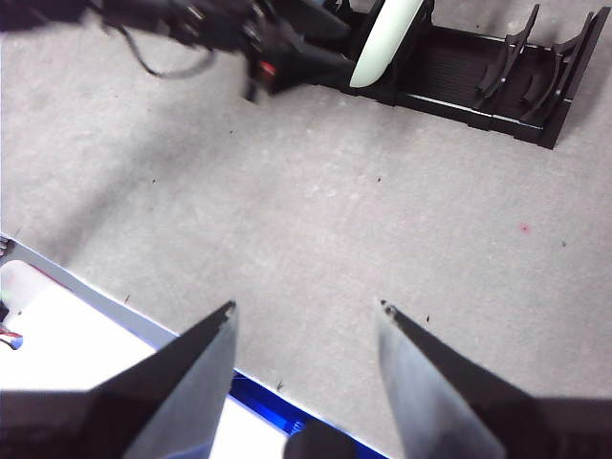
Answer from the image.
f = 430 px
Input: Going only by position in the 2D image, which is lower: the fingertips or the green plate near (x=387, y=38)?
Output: The fingertips.
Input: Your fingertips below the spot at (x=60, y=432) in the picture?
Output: No.
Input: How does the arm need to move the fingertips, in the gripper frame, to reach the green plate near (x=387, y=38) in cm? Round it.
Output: 7 centimetres right, 9 centimetres up, 33 centimetres forward.
